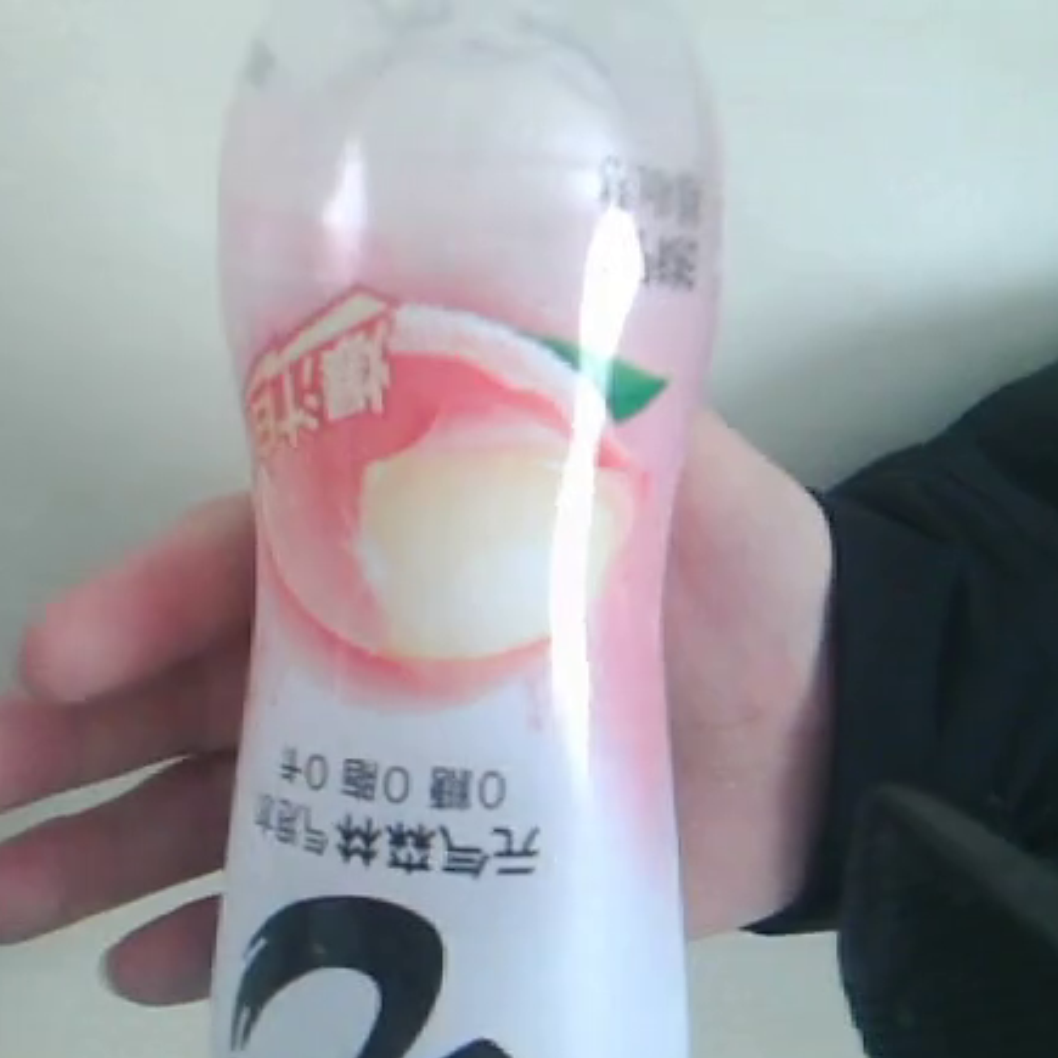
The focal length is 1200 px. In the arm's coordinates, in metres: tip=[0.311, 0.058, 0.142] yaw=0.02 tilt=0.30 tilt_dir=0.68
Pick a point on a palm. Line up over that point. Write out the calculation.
Palm: at (127, 660)
Going straight down, the gripper lands at: (427, 875)
Error right in the picture ≈ -0.028 m
Error up in the picture ≈ 0.009 m
Picture right, in the arm's axes = (cos(yaw), sin(yaw)) = (cos(0.02), sin(0.02)) = (1.000, 0.020)
Picture up, in the arm's axes = (-sin(yaw), cos(yaw)) = (-0.020, 1.000)
Move = error right × picture right + error up × picture up = -0.028 × (1.000, 0.020) + 0.009 × (-0.020, 1.000) = (-0.028, 0.008) m
Goal = tip + move = (0.311, 0.058) + (-0.028, 0.008) = (0.283, 0.066) m
Distance to move = √((-0.028)² + 0.008²) = 0.029 m
Lined up before moving (within 0.02 m)? 0.029 ≥ 0.02, so no
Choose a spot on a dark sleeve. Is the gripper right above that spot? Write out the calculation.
Dark sleeve: at (1025, 633)
Going straight down, the gripper lands at: (427, 875)
Error right in the picture ≈ 0.111 m
Error up in the picture ≈ 0.008 m
Picture right, in the arm's axes = (cos(yaw), sin(yaw)) = (cos(0.02), sin(0.02)) = (1.000, 0.020)
Picture up, in the arm's axes = (-sin(yaw), cos(yaw)) = (-0.020, 1.000)
Move = error right × picture right + error up × picture up = 0.111 × (1.000, 0.020) + 0.008 × (-0.020, 1.000) = (0.111, 0.010) m
Goal = tip + move = (0.311, 0.058) + (0.111, 0.010) = (0.422, 0.068) m
Distance to move = √(0.111² + 0.010²) = 0.111 m
Lined up (within 0.02 m)? 0.111 ≥ 0.02, so no
